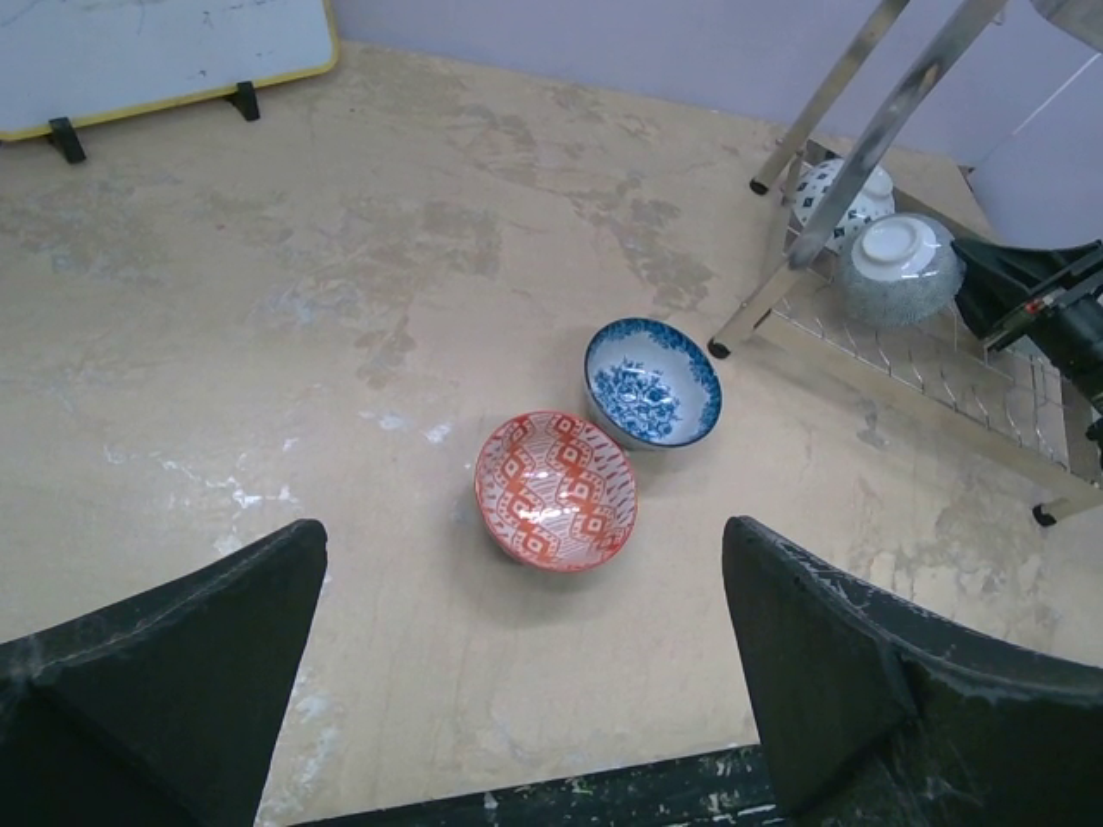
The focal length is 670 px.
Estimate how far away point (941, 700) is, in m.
0.061
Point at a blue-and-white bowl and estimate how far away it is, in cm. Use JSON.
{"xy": [652, 386], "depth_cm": 58.5}
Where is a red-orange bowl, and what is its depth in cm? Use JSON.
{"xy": [554, 478], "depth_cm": 51.4}
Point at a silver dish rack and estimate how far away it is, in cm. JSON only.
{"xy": [1005, 404], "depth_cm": 74.5}
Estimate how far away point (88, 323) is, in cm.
47.3
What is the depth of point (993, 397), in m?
0.747
